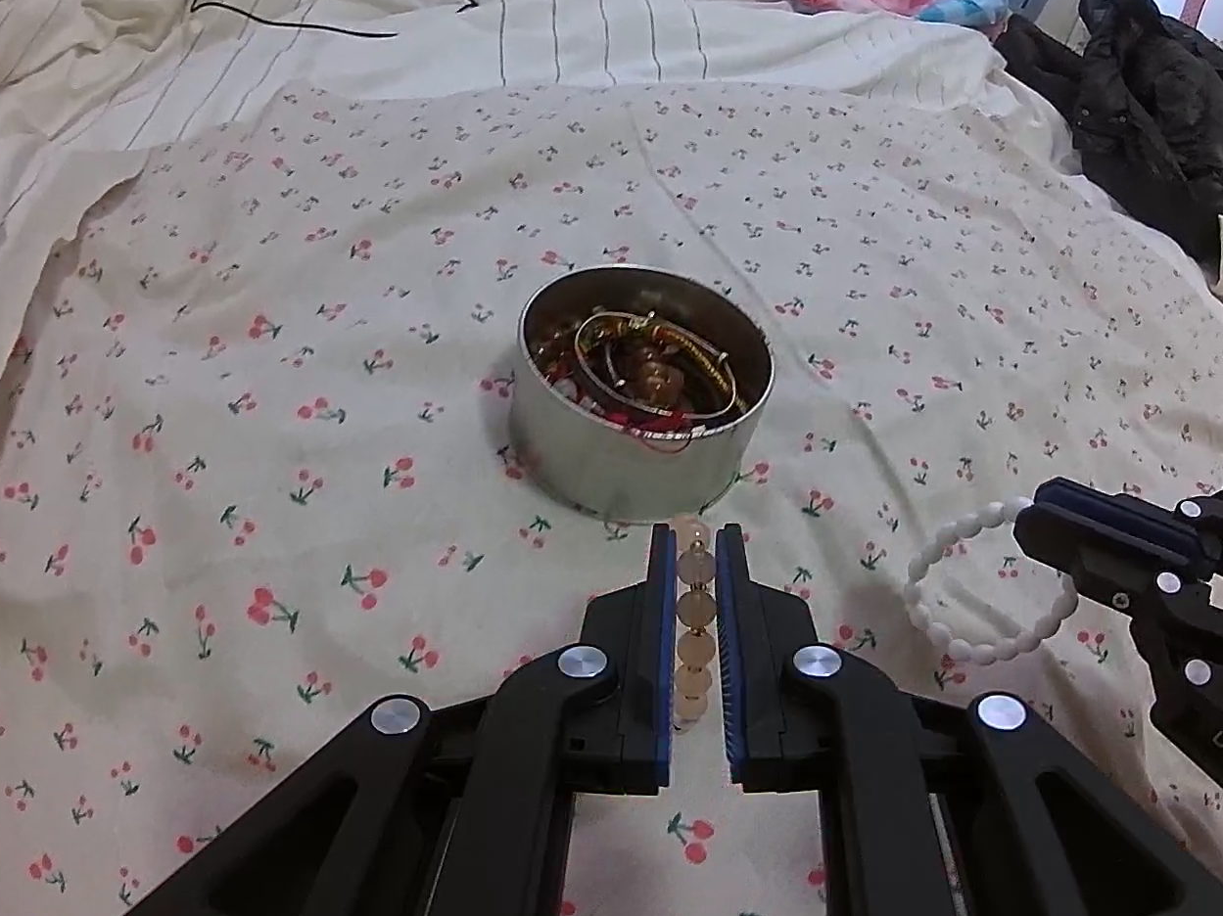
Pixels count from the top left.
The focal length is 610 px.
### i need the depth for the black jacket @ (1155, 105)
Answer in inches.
approx. 24.5 in

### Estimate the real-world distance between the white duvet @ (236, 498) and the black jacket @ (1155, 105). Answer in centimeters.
approx. 107.7 cm

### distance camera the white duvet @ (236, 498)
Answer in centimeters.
approx. 16.1 cm

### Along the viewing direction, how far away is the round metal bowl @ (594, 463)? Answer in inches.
approx. 7.8 in

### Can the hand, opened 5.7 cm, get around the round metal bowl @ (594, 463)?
no

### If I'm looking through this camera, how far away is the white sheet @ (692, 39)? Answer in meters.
approx. 0.582 m

